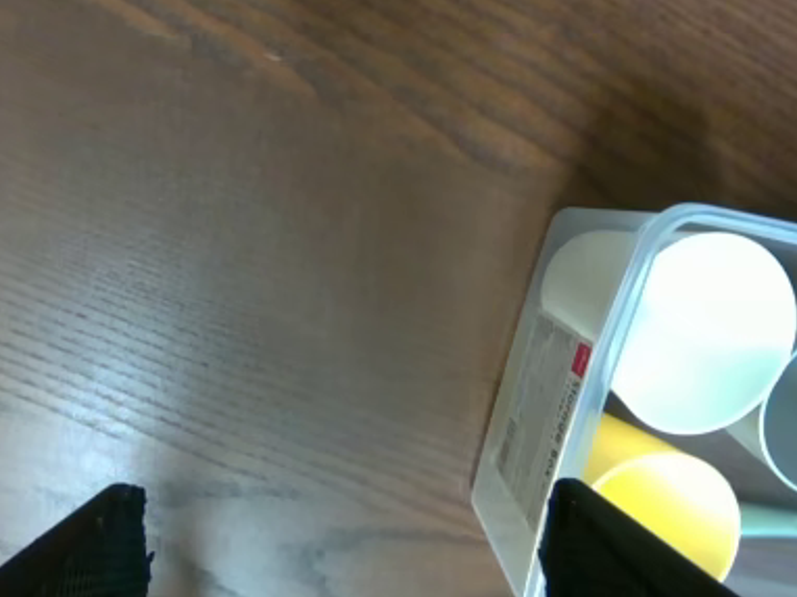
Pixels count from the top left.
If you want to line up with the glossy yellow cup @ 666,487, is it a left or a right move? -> right
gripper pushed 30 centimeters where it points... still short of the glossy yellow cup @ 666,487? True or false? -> false
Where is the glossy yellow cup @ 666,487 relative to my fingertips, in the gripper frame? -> right: 13.6 centimeters, down: 12.3 centimeters and forward: 13.6 centimeters
